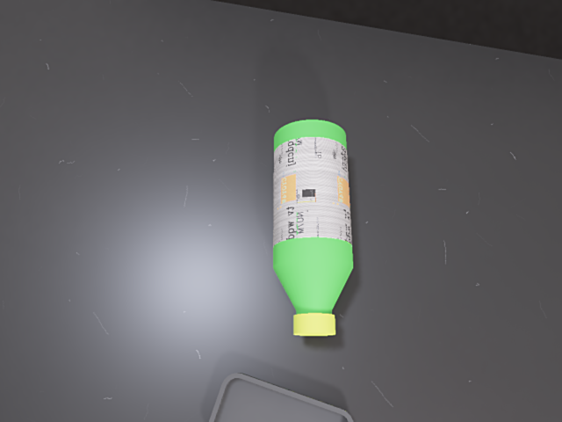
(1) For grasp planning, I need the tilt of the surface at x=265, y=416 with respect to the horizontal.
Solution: 0°
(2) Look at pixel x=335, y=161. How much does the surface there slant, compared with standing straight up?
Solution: 52°
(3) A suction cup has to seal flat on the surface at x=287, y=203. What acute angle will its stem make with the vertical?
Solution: 39°
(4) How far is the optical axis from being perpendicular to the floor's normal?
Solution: 70°
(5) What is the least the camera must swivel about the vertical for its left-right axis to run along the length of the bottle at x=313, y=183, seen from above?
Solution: 90°
